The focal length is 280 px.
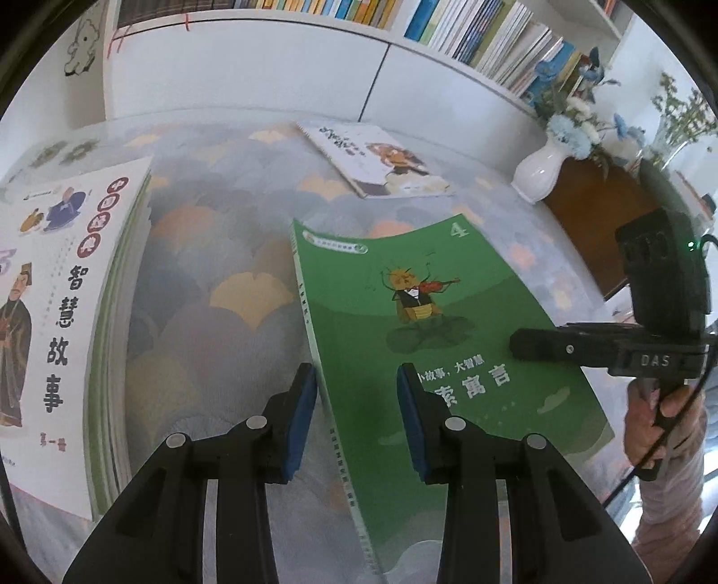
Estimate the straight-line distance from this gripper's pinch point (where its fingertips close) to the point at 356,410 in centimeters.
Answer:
2.5

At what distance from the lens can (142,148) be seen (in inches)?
9.34

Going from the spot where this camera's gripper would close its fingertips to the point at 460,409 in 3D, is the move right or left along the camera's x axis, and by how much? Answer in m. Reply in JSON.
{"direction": "right", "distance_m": 0.059}

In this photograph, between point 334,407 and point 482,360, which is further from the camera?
point 482,360

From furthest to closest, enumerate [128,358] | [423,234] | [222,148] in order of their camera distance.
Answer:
1. [222,148]
2. [423,234]
3. [128,358]

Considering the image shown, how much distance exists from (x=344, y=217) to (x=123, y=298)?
0.201 meters

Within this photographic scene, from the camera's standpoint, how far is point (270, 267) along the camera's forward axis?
19.7cm

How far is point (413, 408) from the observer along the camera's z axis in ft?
0.298

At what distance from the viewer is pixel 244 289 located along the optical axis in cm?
18.0

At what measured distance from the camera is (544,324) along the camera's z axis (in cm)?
16.0

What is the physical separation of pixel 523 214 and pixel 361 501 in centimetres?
51.2

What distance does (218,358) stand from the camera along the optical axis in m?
0.150

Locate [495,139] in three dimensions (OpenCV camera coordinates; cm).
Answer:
(30.9, -35.9, 47.7)

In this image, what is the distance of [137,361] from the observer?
5.04 inches

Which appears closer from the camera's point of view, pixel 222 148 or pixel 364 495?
pixel 364 495

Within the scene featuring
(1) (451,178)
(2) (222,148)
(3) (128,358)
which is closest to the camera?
(3) (128,358)

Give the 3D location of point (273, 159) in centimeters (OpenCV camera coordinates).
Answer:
(-9.6, -16.4, 27.9)

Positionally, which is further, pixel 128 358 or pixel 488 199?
pixel 488 199

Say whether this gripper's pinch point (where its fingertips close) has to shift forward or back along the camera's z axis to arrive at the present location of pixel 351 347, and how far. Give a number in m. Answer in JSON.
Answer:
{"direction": "forward", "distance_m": 0.035}

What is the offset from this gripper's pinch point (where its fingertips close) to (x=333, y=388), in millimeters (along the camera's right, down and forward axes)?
(-12, 12, 11)

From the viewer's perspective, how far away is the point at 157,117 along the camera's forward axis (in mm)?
291

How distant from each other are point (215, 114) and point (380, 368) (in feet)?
1.471

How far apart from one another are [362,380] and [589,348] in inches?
5.49

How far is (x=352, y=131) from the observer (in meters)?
0.381

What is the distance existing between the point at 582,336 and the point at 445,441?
0.117 meters

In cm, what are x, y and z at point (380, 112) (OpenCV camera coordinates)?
(4.5, -34.8, 42.0)

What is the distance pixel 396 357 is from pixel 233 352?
0.329ft
